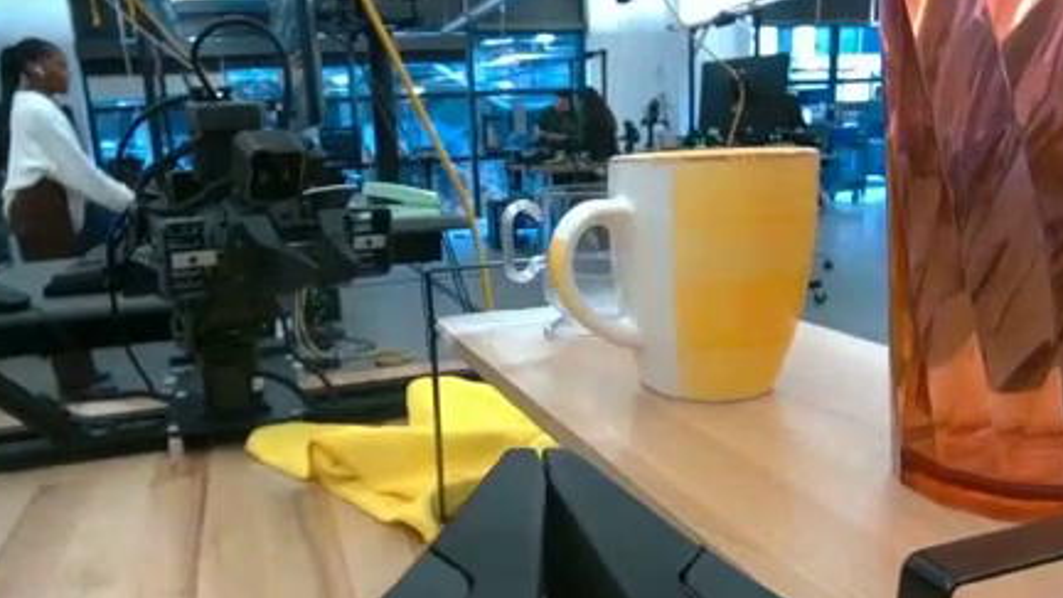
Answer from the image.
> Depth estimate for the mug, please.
I'd estimate 30.8 centimeters.
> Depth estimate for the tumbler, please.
I'd estimate 20.1 centimeters.
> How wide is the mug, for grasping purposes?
It measures about 10.9 centimeters.
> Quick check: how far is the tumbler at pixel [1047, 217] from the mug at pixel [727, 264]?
Close to 11.8 centimeters.
